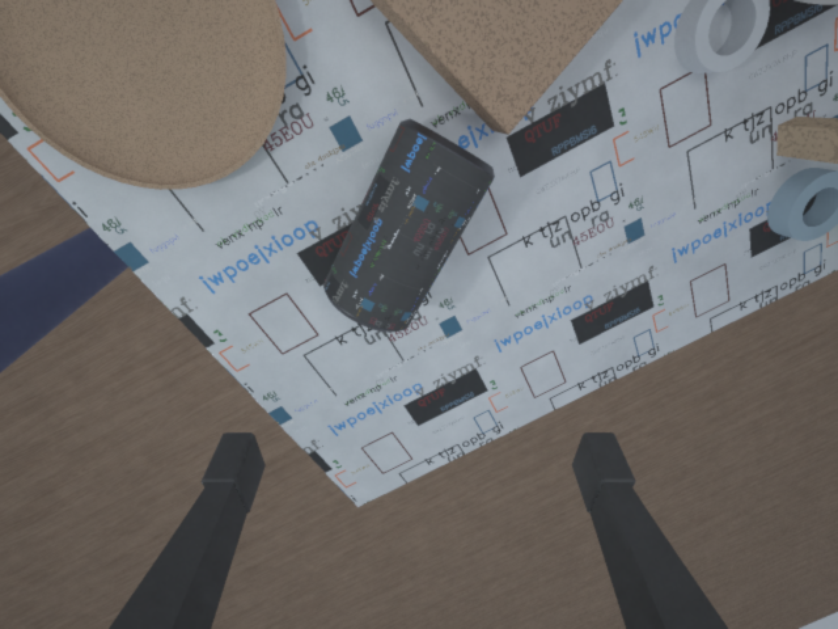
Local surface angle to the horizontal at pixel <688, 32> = 90 degrees
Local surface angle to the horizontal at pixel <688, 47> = 90 degrees
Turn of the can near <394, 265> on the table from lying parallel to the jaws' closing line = 61 degrees
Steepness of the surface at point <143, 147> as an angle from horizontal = 1 degree
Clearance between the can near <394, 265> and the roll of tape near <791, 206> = 260 millimetres
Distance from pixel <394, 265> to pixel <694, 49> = 237 millimetres
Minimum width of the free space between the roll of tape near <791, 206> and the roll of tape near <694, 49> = 123 millimetres
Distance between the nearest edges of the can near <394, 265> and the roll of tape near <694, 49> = 151 millimetres
